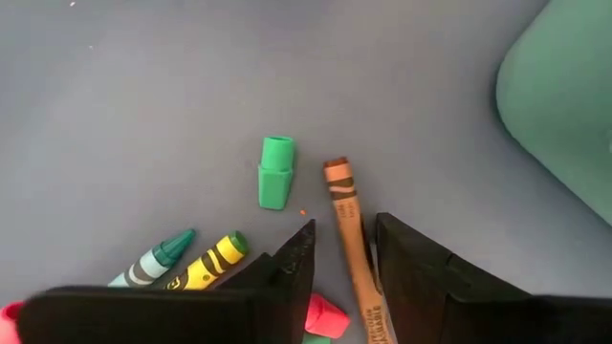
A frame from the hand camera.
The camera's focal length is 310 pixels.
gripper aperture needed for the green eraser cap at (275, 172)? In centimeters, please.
1.0
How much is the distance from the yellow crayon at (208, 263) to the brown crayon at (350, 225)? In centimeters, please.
4.5
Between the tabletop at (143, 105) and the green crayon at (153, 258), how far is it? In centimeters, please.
4.8
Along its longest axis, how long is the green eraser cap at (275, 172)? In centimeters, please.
2.3
